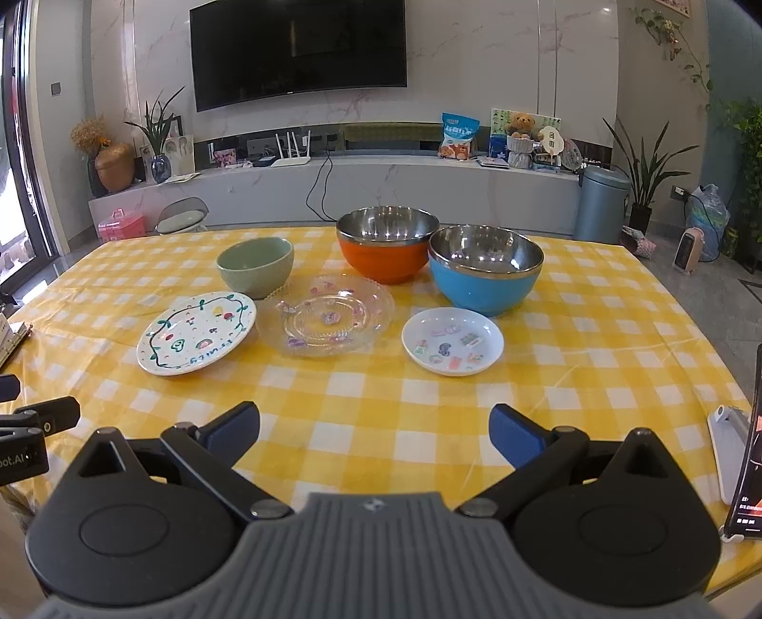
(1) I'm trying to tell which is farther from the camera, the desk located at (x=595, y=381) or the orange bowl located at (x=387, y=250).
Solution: The orange bowl
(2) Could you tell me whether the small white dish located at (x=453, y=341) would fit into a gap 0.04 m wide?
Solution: Nope
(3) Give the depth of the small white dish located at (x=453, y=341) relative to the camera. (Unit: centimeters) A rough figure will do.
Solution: 35 cm
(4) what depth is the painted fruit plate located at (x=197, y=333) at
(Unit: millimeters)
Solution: 356 mm
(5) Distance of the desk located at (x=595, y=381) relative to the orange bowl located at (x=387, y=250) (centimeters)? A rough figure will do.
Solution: 26 cm
